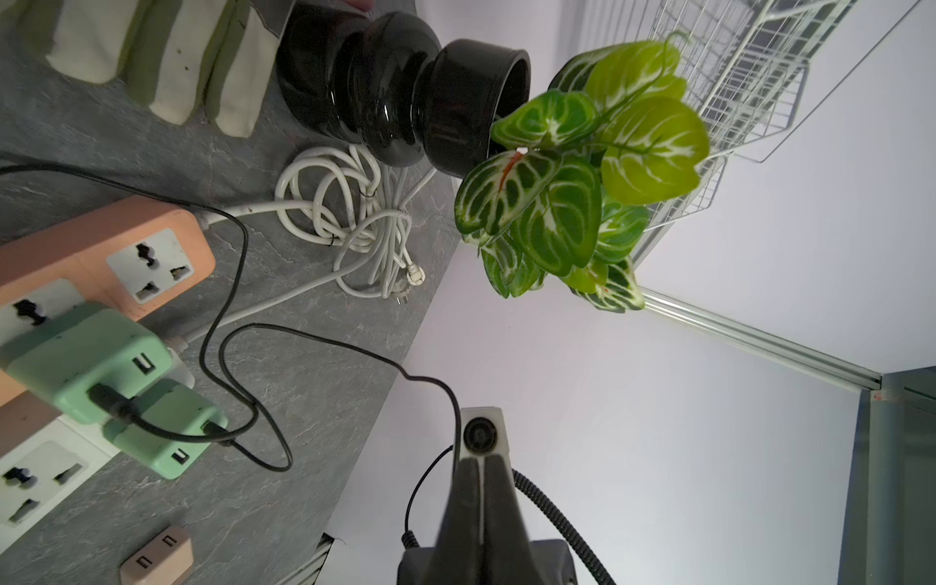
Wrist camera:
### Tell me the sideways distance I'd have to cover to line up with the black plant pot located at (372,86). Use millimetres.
70 millimeters left.

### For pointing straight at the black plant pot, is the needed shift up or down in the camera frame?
Up.

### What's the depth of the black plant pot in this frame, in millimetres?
Approx. 230 millimeters.

